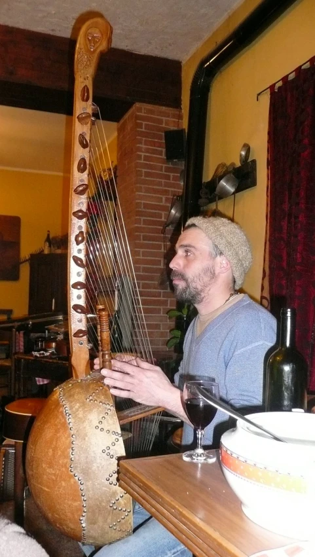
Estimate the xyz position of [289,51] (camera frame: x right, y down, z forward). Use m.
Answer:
(0.71, -1.22, 2.53)

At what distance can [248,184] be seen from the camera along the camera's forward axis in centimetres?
285

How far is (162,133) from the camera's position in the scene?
12.5 ft

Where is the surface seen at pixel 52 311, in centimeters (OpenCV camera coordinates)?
(-124, 39, 557)

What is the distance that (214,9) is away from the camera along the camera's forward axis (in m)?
3.07

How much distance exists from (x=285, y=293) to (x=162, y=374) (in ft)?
4.19

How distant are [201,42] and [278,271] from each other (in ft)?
6.65

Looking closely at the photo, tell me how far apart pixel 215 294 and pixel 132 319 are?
1.83 metres

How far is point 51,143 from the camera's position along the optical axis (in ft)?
17.8

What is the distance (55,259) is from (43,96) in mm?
2530

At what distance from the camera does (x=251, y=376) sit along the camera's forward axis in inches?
51.8

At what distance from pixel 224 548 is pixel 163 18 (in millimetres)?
3285

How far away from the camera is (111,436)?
3.58ft

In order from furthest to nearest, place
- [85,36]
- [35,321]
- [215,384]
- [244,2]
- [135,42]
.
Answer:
[35,321] > [135,42] > [244,2] > [85,36] > [215,384]

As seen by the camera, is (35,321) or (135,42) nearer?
(135,42)

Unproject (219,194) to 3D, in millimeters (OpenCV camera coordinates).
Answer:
(393, -539, 3008)

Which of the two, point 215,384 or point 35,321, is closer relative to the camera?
point 215,384

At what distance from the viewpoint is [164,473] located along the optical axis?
0.93 meters

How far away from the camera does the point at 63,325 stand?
13.5 ft

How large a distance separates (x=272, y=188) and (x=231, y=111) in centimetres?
91

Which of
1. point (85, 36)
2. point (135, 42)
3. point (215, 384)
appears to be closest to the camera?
point (215, 384)

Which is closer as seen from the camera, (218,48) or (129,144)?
(218,48)

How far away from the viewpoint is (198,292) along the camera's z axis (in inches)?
65.9
